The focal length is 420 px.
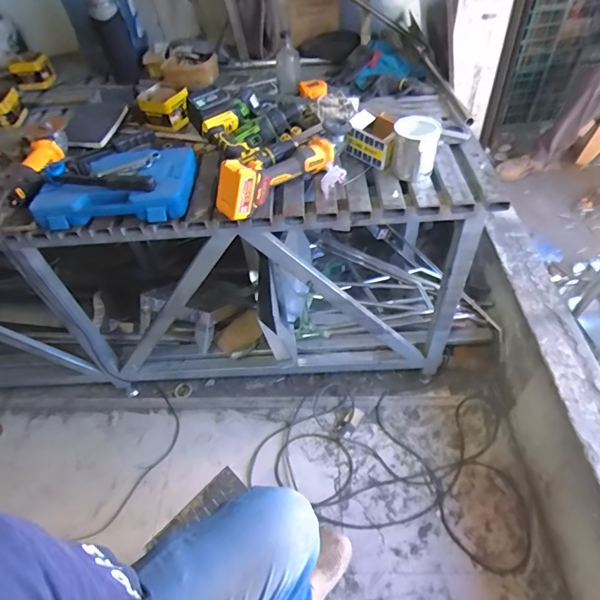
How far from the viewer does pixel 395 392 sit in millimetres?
1583

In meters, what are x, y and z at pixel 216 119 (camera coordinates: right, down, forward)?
(-0.210, -0.454, 1.056)

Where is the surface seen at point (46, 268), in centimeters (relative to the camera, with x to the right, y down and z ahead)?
(-70.9, -8.8, 117.3)

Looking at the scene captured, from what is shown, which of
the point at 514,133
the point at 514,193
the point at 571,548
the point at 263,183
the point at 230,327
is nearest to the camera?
the point at 263,183

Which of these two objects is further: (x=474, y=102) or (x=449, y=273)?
(x=474, y=102)

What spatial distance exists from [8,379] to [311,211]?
4.499ft

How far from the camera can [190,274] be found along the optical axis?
3.685 feet

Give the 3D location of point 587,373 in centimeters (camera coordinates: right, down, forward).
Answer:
(80.2, 20.5, 117.0)

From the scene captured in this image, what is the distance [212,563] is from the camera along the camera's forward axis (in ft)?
1.568

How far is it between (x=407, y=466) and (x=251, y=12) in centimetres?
163.4

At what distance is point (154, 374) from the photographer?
59.65 inches

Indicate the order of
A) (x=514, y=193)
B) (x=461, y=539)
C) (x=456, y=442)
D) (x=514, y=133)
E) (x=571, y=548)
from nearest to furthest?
(x=571, y=548), (x=461, y=539), (x=456, y=442), (x=514, y=193), (x=514, y=133)

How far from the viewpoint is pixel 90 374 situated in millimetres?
1526

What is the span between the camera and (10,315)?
5.344 ft

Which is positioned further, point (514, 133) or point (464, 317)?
point (514, 133)

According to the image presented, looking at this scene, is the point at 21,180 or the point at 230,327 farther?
the point at 230,327

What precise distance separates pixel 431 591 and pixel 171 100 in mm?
1582

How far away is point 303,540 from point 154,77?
1.530 m

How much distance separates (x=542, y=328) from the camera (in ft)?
4.231

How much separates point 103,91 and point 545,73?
6.192 ft

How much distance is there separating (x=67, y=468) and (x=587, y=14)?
8.840 ft

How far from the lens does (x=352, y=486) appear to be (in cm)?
137.0

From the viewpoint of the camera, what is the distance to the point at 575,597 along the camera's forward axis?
1.084 metres
